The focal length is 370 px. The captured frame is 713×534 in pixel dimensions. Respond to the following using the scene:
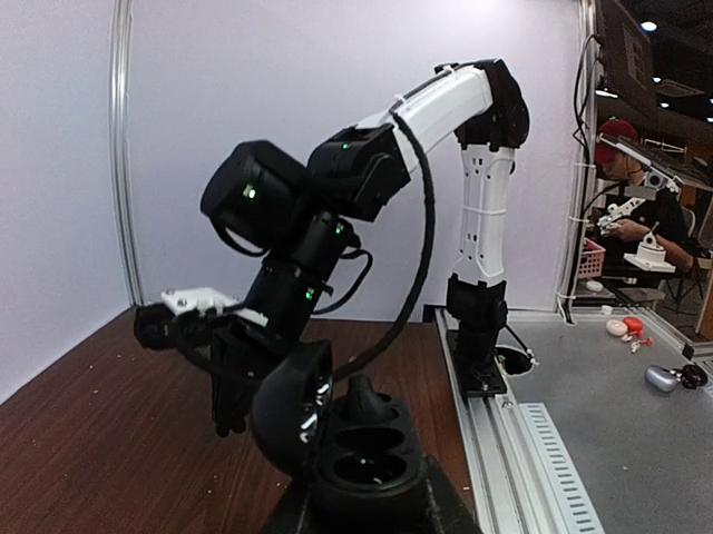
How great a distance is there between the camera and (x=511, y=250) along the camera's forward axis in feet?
2.421

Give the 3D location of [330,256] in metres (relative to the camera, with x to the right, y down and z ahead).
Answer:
(-0.029, -0.018, 0.301)

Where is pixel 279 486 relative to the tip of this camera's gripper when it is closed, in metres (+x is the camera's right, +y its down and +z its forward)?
(-0.094, 0.168, 0.256)

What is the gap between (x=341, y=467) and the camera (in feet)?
0.222

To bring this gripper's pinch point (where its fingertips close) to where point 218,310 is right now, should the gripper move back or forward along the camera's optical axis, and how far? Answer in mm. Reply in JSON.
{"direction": "forward", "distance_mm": 167}

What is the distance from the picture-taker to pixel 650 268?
1.029 meters

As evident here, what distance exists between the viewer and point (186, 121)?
2.292 feet

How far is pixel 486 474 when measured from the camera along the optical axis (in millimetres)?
363

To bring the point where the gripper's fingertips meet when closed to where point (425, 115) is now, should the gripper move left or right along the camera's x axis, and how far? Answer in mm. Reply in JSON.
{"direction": "right", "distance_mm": 56}

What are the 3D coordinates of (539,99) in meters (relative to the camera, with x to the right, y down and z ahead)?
(0.346, -0.357, 0.635)

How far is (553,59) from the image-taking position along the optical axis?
1.983 ft

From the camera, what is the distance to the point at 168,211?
2.507ft

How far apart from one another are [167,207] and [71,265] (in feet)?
0.839

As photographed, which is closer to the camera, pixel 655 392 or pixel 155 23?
pixel 655 392

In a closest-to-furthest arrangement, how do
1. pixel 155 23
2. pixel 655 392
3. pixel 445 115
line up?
pixel 445 115 < pixel 655 392 < pixel 155 23

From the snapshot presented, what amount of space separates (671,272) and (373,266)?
109.7 centimetres

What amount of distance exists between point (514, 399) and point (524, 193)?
16.47 inches

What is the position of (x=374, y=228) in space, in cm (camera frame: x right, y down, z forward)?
(1.7, -10.0, 74.7)

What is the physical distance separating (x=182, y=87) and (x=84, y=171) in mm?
280

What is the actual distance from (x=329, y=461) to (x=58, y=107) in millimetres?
834

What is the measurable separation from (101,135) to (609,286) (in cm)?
139.2

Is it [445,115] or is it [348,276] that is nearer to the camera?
[445,115]

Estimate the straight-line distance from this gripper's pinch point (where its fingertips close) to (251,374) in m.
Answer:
0.203

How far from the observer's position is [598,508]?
0.949ft

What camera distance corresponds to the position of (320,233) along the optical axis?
0.292 m

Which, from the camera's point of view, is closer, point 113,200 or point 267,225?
point 267,225

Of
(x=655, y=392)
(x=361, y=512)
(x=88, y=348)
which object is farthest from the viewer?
(x=88, y=348)
